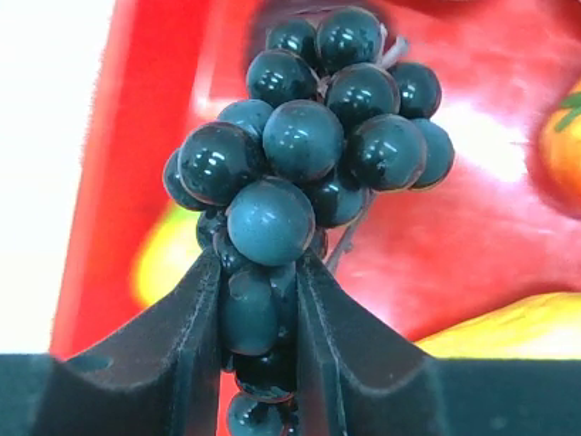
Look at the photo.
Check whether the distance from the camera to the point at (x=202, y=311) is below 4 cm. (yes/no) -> No
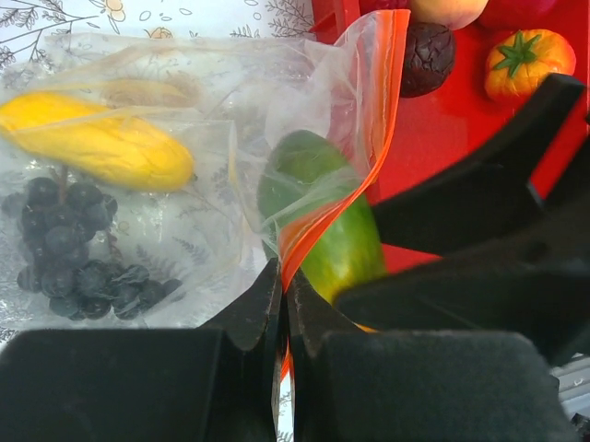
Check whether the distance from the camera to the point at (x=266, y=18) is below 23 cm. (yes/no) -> No
